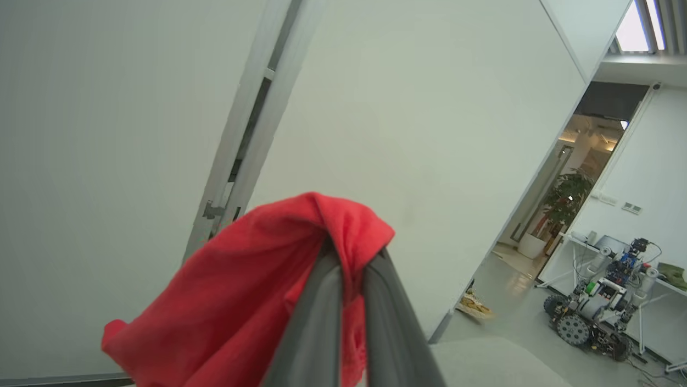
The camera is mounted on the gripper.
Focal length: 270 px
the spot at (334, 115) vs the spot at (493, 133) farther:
spot at (493, 133)
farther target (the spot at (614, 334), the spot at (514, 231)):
spot at (514, 231)
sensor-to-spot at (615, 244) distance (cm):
249.2
